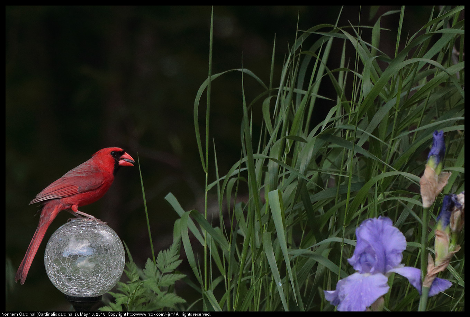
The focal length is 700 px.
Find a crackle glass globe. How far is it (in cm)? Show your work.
Location: (84, 259)
Edges: (44, 259), (125, 257)
Size in the image = √((125 - 44)² + (259 - 257)²) = 81 px
Real size ≈ 10.0 cm
Depth = focal length × real size / size in the image = 700 × 10.0 / 81 = 86.4 cm
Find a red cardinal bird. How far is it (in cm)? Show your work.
Location: (74, 194)
Edges: (14, 279), (119, 147)
Size in the image = √((119 - 14)² + (279 - 147)²) = 169 px
Real size ≈ 23.6 cm
Depth = focal length × real size / size in the image = 700 × 23.6 / 169 = 97.8 cm
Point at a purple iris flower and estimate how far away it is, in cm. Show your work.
Location: (376, 267)
Edges: (337, 306), (404, 239)
Size in the image = √((404 - 337)² + (306 - 239)²) = 95 px
Real size ≈ 9.6 cm
Depth = focal length × real size / size in the image = 700 × 9.6 / 95 = 70.7 cm
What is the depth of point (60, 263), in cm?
85.9
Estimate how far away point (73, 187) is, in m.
0.978
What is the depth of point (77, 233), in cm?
86.7
